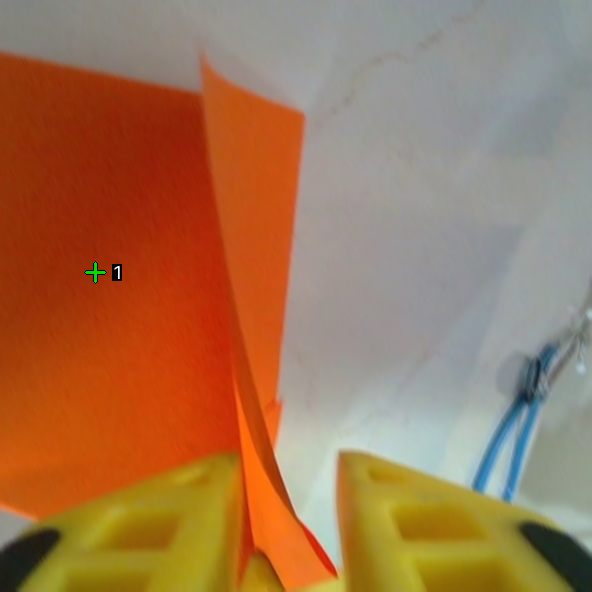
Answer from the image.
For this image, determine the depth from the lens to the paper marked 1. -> roughly 11.8 cm
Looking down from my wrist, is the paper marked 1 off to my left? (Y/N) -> Y
